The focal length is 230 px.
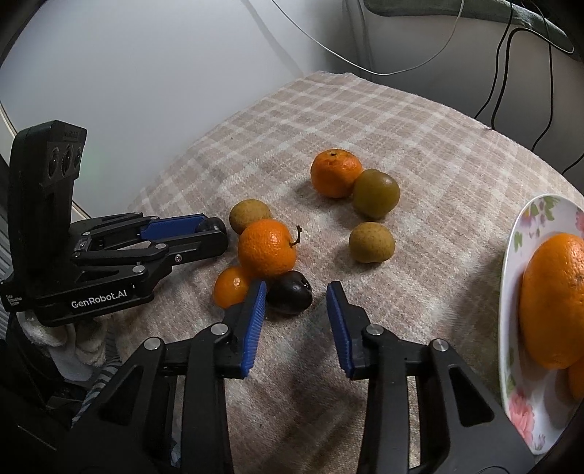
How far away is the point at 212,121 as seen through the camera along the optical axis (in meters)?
0.306

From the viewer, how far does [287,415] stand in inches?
3.49

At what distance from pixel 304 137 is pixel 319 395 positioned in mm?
225

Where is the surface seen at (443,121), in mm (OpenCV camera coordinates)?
(169, -123, 190)

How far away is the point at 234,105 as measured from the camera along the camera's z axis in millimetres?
313

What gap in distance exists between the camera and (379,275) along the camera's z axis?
0.409 feet

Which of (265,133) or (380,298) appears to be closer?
(380,298)

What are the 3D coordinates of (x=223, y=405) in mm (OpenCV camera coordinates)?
(-19, 48, 45)

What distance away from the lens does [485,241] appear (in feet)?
0.372

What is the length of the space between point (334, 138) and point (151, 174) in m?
0.272

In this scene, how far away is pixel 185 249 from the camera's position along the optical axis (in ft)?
0.429

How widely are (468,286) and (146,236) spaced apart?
22.8 cm

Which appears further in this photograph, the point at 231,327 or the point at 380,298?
the point at 380,298

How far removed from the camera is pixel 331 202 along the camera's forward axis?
6.56 inches

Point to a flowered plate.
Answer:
[511, 263]

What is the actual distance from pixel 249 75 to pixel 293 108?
0.112 metres

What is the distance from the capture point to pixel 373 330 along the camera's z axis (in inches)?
2.98

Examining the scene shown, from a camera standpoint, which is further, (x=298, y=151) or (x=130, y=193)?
(x=130, y=193)
